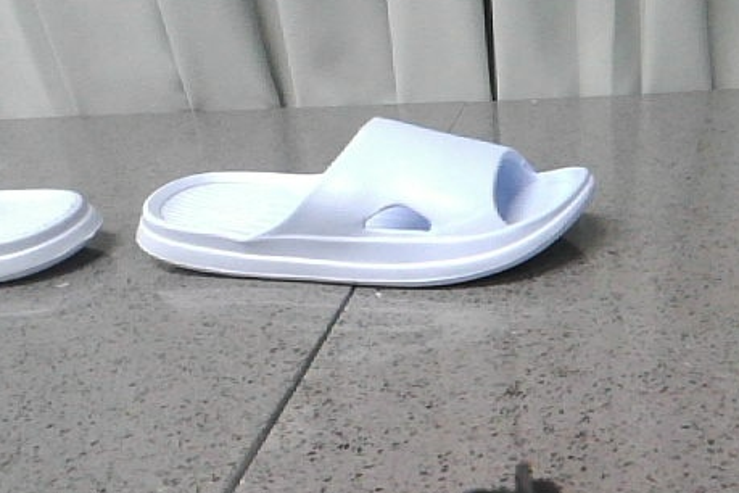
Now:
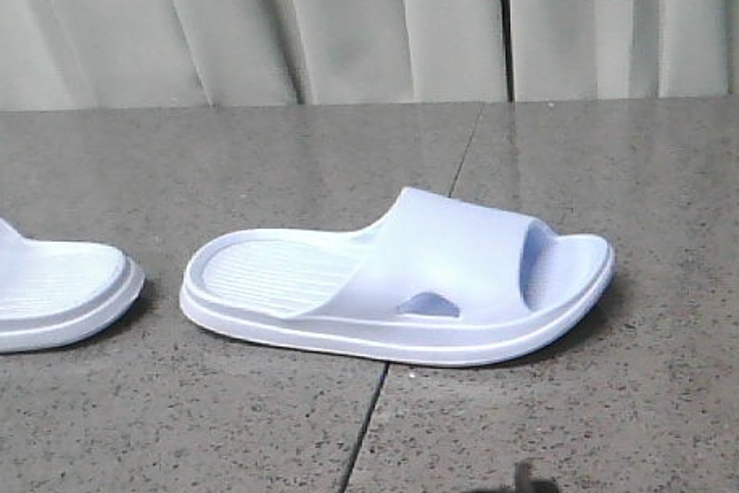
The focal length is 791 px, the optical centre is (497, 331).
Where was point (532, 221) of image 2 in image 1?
[507, 151]
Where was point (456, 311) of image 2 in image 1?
[427, 224]
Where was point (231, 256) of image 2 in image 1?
[192, 196]
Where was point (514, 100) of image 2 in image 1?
[497, 99]
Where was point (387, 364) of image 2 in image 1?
[352, 287]
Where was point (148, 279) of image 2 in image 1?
[108, 231]
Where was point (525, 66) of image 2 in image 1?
[508, 66]
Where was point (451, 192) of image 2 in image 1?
hidden
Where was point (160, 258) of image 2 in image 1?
[123, 216]
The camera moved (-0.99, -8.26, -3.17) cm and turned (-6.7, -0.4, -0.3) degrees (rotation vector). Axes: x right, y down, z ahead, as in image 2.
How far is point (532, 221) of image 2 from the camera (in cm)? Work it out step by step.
Match in image 1: (507, 151)
Lens distortion: small
Without the rotation = (507, 151) rotated by (6.7, 0.4, 0.3) degrees = (514, 51)
Shift in y = 51 - 221 = -170 px
Pixels from centre = 51 - 331 = -280 px
Depth = (focal length × move down - pixels from centre × move ahead) / shift = (791 × (-8.26) - (-280) × (-3.17)) / (-170) = (-6533.66 - 887.6) / (-170) = -7421.26 / (-170) = 43.7 cm
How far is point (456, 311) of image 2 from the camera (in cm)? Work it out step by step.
Match in image 1: (427, 224)
Lens distortion: small
Without the rotation = (427, 224) rotated by (6.7, 0.4, 0.3) degrees = (432, 128)
Shift in y = 128 - 311 = -183 px
Pixels from centre = 128 - 331 = -203 px
Depth = (focal length × move down - pixels from centre × move ahead) / shift = (791 × (-8.26) - (-203) × (-3.17)) / (-183) = (-6533.66 - 643.51) / (-183) = -7177.17 / (-183) = 39.2 cm
